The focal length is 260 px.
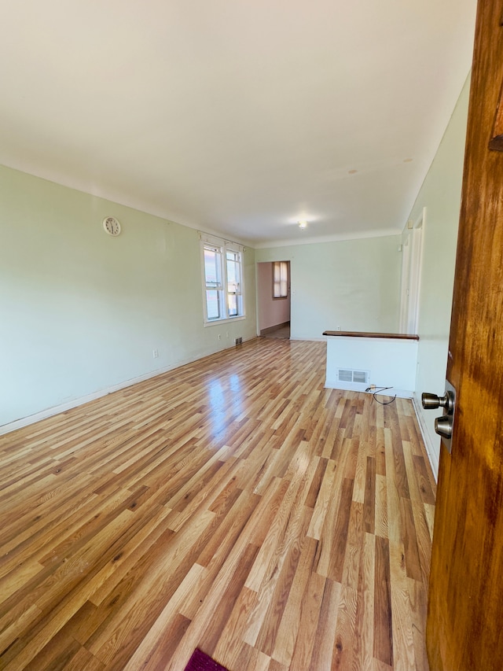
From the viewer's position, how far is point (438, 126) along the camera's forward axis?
209 cm

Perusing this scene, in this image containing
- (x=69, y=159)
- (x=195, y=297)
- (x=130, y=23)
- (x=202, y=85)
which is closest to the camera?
(x=130, y=23)

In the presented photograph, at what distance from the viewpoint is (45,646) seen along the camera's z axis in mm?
980

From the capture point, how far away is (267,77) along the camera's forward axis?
5.30 ft

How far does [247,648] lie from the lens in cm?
96

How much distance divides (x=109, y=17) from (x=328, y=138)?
1698 millimetres

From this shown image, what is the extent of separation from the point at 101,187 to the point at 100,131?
124 cm

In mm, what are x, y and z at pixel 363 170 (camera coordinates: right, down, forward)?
(1242, -1830, 2879)

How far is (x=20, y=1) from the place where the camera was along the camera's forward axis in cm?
118

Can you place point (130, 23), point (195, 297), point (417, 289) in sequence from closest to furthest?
point (130, 23) < point (417, 289) < point (195, 297)

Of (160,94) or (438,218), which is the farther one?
(438,218)

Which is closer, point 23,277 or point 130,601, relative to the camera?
point 130,601

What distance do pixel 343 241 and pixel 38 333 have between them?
6.00 meters

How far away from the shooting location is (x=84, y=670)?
0.91 metres

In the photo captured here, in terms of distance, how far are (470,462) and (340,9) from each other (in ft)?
6.41

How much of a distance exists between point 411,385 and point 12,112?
4.39 metres

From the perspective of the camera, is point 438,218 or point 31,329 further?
point 31,329

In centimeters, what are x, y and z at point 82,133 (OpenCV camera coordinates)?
(-139, -166, 213)

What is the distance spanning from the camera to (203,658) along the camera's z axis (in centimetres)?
92

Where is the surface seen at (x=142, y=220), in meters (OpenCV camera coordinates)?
(-1.61, -1.70, 3.84)

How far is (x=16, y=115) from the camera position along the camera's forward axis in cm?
190

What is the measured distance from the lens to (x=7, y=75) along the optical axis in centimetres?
157

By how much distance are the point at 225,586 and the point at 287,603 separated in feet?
0.91
